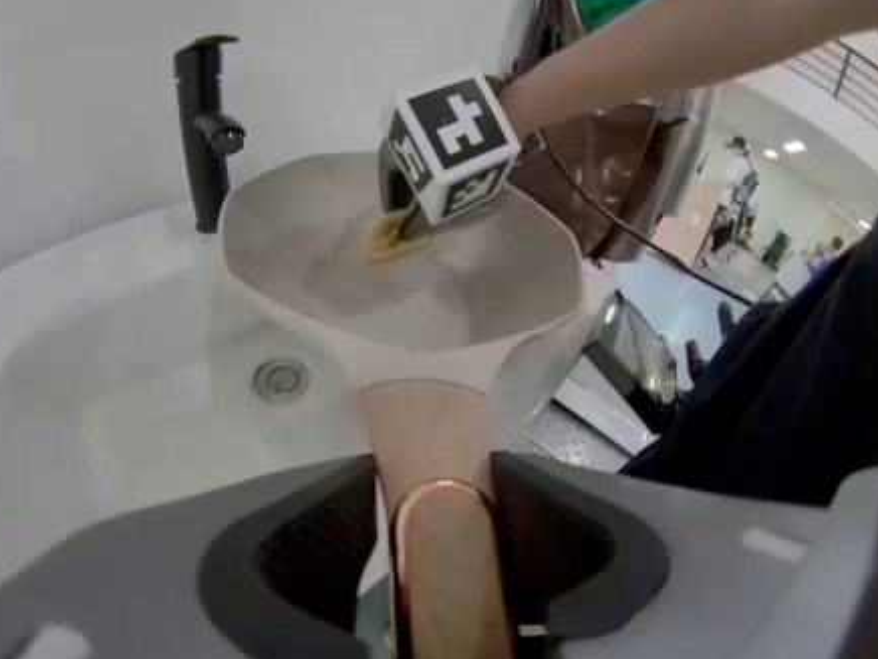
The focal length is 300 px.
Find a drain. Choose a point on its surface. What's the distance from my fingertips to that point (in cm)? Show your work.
Where the fingertips would meet: at (442, 452), depth ~ 11.0 cm
Drain: at (280, 381), depth ~ 32.1 cm
Ahead = object depth - fingertip depth = 32.1 - 11.0 = 21.1 cm
Right of the fingertips ~ -16.5 cm
Down from the fingertips ~ 2.5 cm
Total distance = sqrt(ahead**2 + right**2 + down**2) = sqrt(21.1**2 + (-16.5)**2 + 2.5**2) = 26.9 cm
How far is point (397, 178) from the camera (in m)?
0.30
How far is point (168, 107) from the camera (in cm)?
24.8
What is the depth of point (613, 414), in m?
0.86
